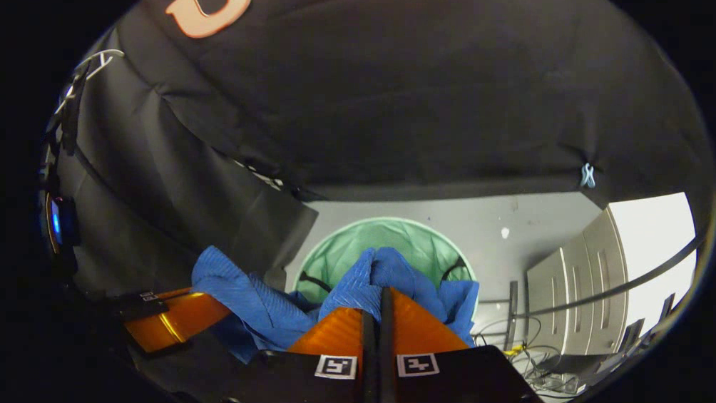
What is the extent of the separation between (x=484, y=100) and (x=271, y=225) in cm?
105.8

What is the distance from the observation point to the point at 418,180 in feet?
3.230

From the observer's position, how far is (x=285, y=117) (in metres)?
0.695

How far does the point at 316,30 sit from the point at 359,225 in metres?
0.574

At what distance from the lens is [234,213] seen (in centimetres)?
93.0

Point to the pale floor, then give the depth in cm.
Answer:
(528, 219), 91.1 cm

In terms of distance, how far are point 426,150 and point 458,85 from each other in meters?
0.320

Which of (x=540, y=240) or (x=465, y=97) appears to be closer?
(x=465, y=97)

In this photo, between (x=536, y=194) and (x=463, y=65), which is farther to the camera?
(x=536, y=194)

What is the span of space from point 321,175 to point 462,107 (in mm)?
651

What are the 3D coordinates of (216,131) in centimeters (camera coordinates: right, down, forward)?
(-53.7, -29.1, 70.2)

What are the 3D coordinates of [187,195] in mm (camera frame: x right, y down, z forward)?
(-723, -26, 772)

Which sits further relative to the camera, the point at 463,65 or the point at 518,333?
the point at 518,333

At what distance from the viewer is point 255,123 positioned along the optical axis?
71.2 cm

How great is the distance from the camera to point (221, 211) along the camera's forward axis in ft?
2.934

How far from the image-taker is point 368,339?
8.9 cm

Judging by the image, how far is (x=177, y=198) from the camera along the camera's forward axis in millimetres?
738

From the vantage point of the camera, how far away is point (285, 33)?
409 millimetres
